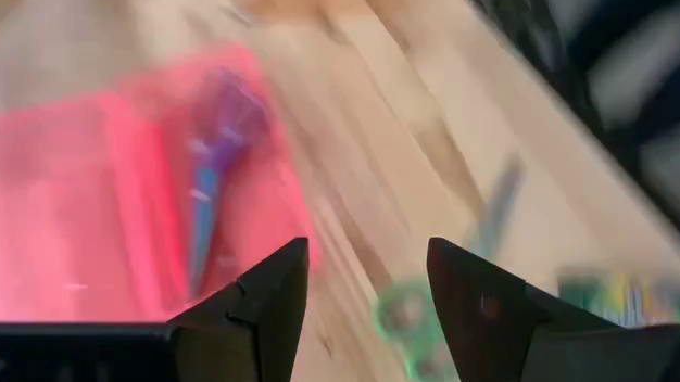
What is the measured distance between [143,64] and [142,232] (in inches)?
7.07

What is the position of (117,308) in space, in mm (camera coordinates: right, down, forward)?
(-180, 95, 282)

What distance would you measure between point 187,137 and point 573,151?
0.35m

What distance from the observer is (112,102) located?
1.137 ft

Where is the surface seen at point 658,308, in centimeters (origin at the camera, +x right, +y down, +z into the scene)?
(22.8, 8.4, 24.6)

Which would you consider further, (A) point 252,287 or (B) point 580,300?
(B) point 580,300

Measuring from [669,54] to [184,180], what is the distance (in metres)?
0.46

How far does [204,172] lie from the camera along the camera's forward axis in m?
0.32

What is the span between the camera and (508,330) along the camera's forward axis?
63 mm

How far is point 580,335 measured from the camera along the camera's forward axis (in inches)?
1.88

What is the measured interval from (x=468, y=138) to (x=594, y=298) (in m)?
0.16

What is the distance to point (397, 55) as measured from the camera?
13.83 inches

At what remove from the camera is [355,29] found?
0.36 m

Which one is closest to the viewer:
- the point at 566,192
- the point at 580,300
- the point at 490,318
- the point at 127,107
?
the point at 490,318

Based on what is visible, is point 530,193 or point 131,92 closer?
point 530,193

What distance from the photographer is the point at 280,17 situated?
37.3 cm

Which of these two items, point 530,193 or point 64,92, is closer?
point 530,193

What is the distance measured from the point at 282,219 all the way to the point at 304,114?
10.3cm

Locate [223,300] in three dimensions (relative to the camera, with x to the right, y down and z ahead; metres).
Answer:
(-0.022, 0.020, 0.065)

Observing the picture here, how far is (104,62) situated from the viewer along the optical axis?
36.5cm

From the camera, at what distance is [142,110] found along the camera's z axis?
34.2 centimetres

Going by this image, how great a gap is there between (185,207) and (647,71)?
0.44 m

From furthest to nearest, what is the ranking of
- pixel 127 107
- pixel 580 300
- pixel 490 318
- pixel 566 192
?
pixel 127 107
pixel 566 192
pixel 580 300
pixel 490 318
